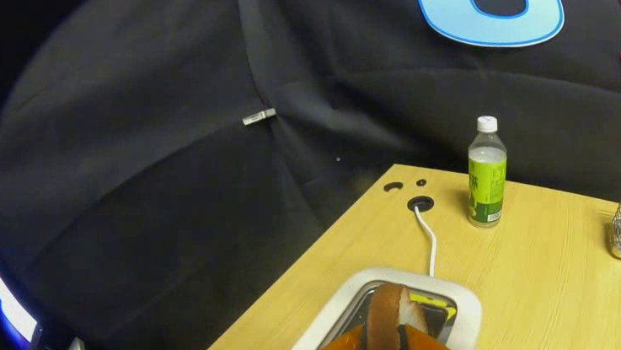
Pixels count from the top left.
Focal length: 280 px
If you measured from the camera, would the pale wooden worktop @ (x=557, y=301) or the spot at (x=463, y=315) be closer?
The spot at (x=463, y=315).
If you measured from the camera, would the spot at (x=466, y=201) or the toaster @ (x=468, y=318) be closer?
The toaster @ (x=468, y=318).
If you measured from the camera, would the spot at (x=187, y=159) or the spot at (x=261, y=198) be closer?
The spot at (x=187, y=159).
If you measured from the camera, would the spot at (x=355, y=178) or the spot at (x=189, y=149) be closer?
The spot at (x=189, y=149).
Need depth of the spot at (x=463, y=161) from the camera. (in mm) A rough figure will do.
597mm.
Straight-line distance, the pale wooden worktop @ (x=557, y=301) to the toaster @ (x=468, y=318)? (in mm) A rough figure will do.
244mm.
